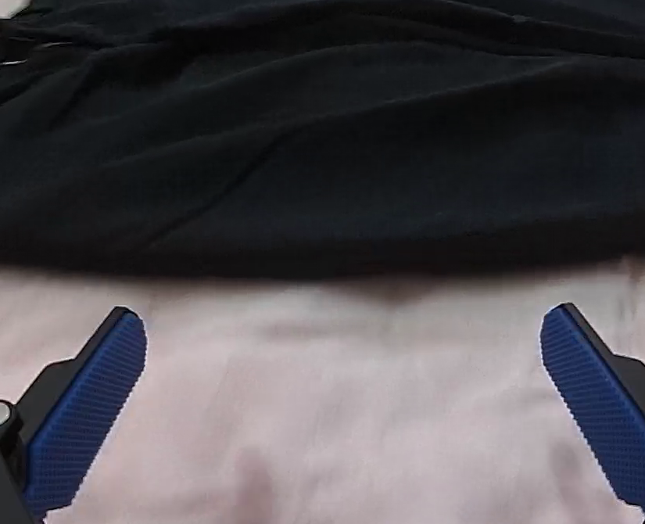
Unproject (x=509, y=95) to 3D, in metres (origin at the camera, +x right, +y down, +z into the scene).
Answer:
(0.113, -0.098, 0.260)

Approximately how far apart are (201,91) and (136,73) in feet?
0.221

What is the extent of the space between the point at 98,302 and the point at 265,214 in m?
0.088

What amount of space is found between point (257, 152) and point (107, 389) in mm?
165

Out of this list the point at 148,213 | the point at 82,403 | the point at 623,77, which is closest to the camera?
the point at 82,403

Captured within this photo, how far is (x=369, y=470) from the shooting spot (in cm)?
15.6

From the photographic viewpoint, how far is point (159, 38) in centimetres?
30.9

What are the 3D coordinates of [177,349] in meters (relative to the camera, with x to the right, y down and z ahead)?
(-0.058, 0.037, 0.187)

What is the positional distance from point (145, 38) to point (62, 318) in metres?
0.223

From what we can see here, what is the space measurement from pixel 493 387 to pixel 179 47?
294mm

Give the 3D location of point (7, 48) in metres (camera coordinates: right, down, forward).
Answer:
(-0.289, -0.176, 0.332)

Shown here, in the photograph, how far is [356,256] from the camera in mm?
198

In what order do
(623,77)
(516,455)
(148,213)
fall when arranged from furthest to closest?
(623,77)
(148,213)
(516,455)

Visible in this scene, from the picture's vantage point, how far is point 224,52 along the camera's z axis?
30.8 centimetres

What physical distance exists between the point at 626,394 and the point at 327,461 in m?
0.110

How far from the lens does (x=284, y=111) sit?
0.262m

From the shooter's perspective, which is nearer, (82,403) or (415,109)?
(82,403)

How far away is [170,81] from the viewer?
11.64 inches

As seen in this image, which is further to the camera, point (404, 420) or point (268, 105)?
point (268, 105)

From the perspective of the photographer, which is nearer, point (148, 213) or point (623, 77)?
point (148, 213)

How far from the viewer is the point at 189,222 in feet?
0.698

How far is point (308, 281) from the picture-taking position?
20.6 centimetres

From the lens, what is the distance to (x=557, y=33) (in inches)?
11.63
